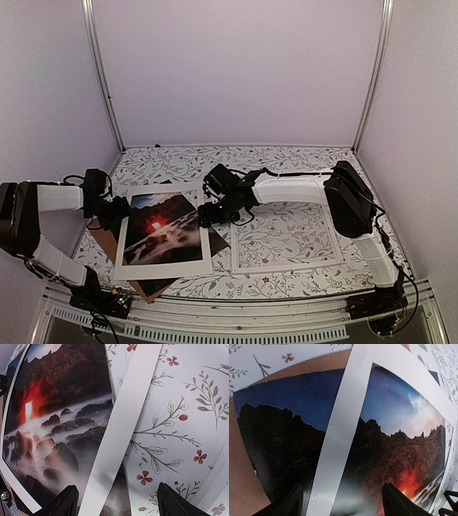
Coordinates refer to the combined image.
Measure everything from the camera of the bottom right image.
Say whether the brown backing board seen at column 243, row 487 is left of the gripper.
Yep.
